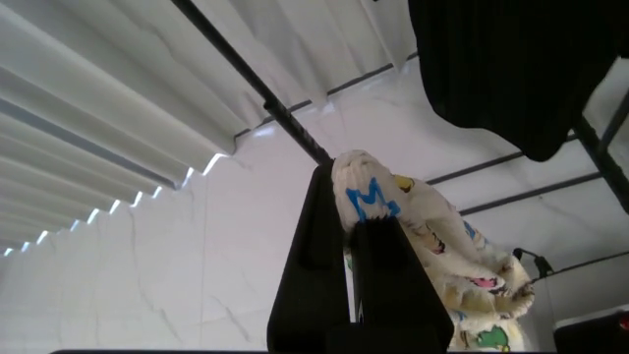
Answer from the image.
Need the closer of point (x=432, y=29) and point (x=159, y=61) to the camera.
Point (x=432, y=29) sits closer.
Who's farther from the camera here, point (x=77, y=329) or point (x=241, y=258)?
I'd go with point (x=77, y=329).
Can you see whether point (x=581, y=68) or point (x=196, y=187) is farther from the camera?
That would be point (x=196, y=187).
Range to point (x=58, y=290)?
The depth is 6.1 ft.
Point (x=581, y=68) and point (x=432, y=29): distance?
Looks like 0.9 ft.
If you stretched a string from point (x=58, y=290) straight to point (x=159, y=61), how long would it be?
Close to 5.1 ft.
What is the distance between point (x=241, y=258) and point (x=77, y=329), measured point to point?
It's about 3.5 ft.
